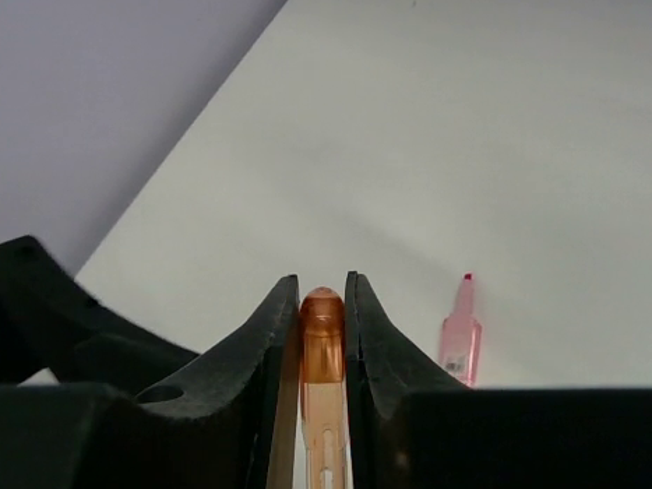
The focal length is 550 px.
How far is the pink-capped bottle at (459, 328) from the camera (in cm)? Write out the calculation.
Actual size ≈ 2.5 cm
Edge pixels: (443, 327), (480, 330)
Size in the image = √((480 - 443)² + (330 - 327)²) = 37 px
Depth = focal length · actual size / size in the image = 550 · 2.5 / 37 = 37.2 cm
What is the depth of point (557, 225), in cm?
38.3
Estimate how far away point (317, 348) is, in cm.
12.5
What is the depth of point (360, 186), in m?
0.478
